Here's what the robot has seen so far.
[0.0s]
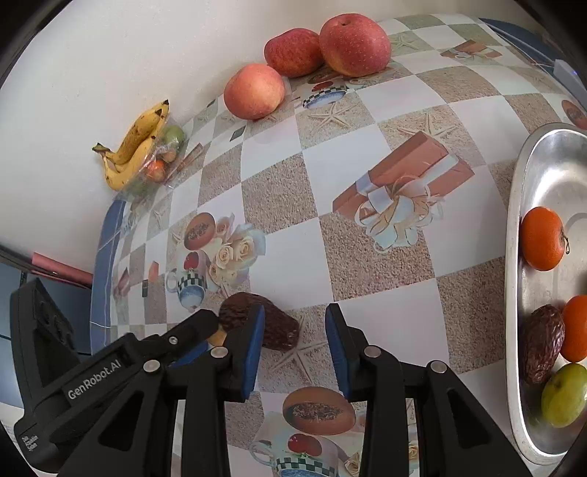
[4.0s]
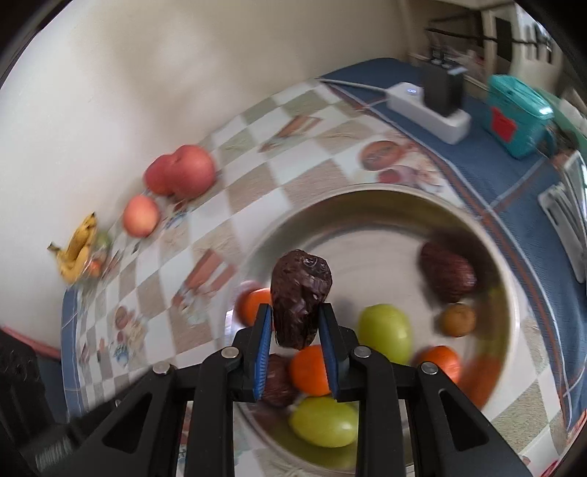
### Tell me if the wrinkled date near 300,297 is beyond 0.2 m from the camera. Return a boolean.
false

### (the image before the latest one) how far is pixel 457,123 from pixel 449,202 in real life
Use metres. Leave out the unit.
0.070

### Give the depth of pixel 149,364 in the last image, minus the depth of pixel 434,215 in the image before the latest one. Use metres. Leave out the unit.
0.113

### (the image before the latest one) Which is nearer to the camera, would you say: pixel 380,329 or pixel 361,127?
pixel 380,329

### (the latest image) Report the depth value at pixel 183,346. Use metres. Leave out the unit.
0.223

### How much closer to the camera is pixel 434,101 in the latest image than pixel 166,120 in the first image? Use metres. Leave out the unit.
0.115

